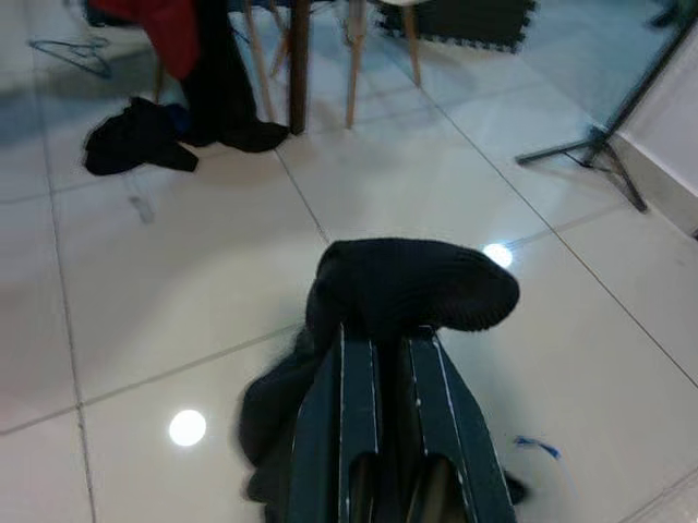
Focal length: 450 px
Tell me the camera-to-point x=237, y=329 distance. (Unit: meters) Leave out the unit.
0.902

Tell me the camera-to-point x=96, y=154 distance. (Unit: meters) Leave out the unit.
1.129

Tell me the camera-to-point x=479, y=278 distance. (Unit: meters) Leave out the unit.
0.098

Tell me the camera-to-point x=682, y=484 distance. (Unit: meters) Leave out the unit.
0.812

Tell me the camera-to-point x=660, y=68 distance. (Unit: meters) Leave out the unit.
1.099

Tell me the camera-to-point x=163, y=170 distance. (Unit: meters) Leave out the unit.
1.144

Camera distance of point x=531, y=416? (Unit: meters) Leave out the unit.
0.852

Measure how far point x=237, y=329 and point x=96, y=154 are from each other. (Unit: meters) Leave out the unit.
0.628

